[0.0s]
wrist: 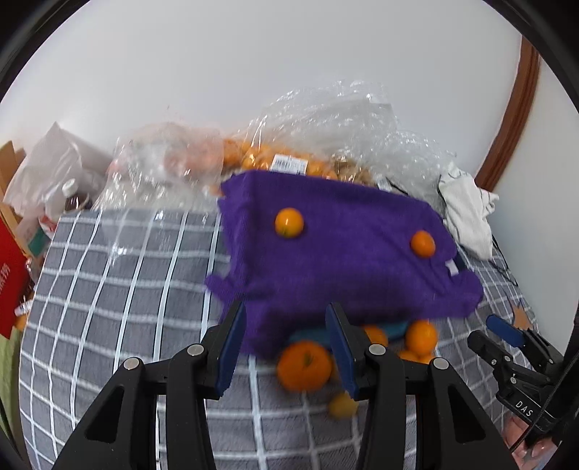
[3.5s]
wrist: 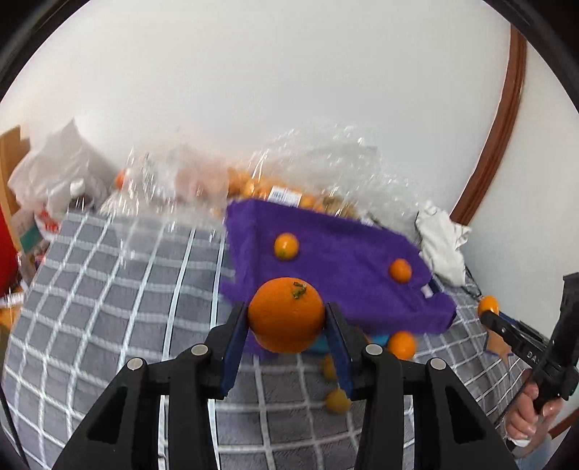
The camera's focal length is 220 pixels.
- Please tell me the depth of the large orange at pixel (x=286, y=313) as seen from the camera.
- Around 10.2cm.
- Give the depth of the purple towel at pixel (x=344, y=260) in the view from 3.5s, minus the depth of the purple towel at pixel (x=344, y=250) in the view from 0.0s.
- 7.4cm.
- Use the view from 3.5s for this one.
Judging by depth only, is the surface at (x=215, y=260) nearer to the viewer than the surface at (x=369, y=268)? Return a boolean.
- True
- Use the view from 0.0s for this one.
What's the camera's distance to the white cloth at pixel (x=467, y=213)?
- Around 33.1cm.
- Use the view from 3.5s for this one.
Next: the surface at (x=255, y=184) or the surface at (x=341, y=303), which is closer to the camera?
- The surface at (x=341, y=303).
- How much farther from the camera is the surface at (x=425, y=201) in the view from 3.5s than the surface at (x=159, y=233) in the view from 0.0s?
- 34.5cm.
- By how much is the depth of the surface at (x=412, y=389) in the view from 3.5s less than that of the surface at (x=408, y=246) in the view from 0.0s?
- 24.2cm.
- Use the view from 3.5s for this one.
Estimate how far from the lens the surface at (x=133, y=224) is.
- Around 24.2cm.
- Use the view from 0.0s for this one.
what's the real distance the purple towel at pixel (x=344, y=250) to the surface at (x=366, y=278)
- Around 4.7cm.
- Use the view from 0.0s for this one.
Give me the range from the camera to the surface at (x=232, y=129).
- Around 36.3cm.
